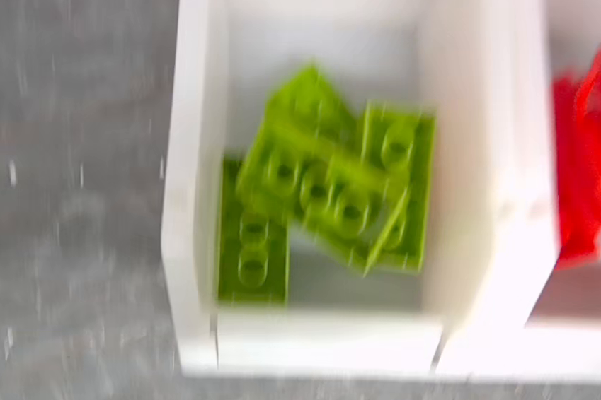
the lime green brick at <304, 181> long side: 6.4 centimetres
